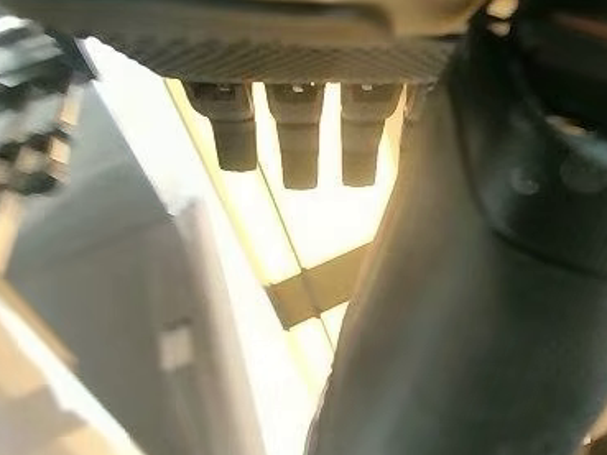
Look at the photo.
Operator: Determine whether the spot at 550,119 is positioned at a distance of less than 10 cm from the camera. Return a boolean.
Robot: true
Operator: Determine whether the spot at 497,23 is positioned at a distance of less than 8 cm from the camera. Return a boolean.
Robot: true
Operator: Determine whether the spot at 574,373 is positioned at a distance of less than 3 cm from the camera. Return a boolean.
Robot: false
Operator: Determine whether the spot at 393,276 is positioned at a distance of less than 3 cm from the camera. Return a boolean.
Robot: false
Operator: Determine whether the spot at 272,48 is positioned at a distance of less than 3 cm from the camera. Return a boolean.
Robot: false
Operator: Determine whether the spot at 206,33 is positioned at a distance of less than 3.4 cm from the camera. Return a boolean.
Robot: false
